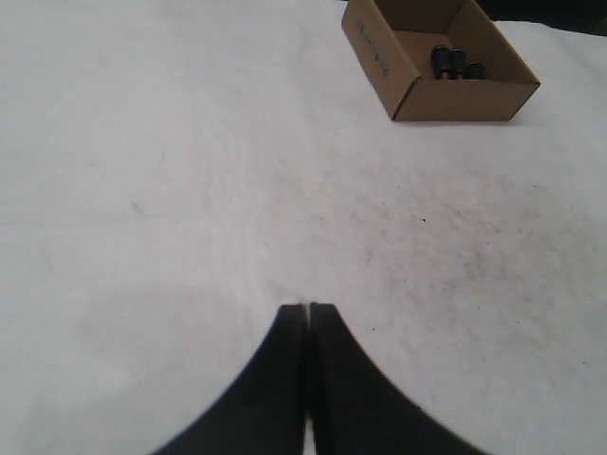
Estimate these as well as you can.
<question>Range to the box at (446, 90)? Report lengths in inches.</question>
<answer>about 16.3 in</answer>
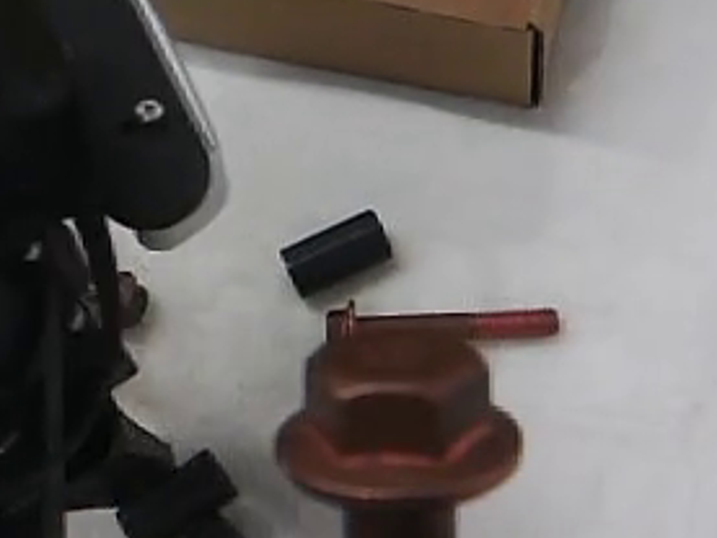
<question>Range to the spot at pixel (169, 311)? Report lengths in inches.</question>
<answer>about 16.9 in</answer>
